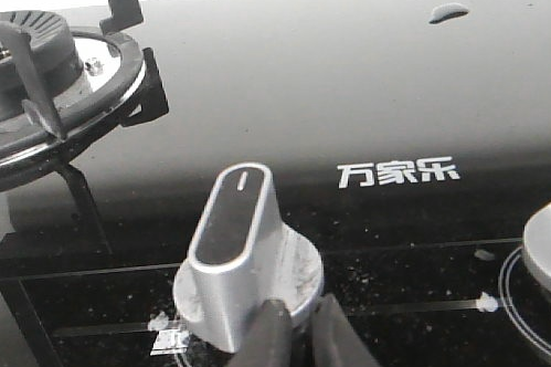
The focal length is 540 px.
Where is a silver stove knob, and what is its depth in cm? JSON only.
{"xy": [236, 255], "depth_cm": 12.7}
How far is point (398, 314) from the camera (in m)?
0.159
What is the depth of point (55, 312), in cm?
17.9
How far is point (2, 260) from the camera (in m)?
0.205
